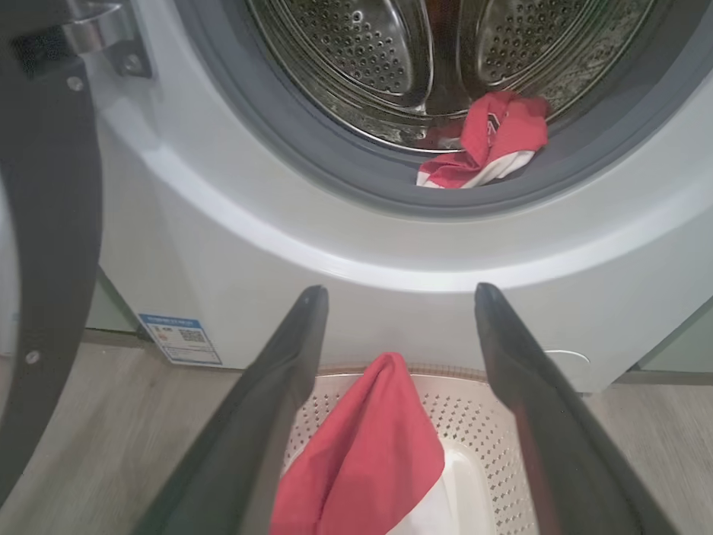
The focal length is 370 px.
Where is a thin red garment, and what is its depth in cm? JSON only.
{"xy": [367, 469], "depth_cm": 37.1}
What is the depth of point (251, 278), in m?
0.376
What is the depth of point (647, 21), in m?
0.258
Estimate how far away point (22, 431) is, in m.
0.215
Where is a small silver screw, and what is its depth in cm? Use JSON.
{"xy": [133, 64], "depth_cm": 24.2}
